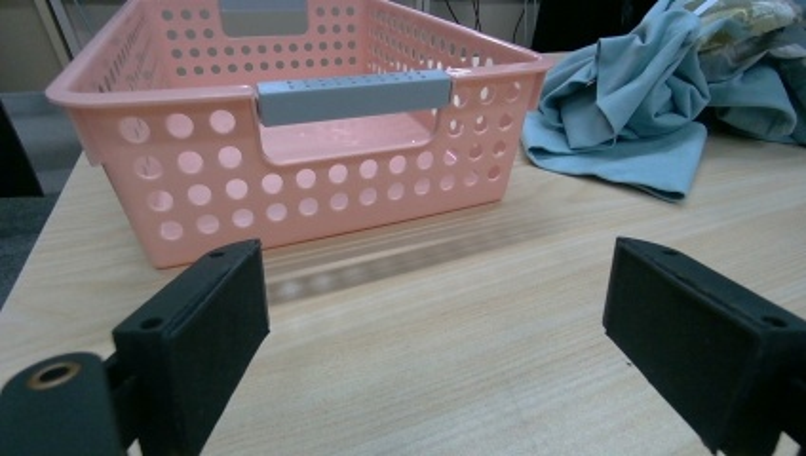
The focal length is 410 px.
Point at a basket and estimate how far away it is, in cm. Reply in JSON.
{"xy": [286, 122], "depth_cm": 15.7}
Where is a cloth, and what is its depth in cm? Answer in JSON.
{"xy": [645, 105], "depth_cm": 29.3}
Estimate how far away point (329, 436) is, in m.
0.132
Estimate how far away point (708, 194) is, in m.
0.268
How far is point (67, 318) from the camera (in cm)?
16.6
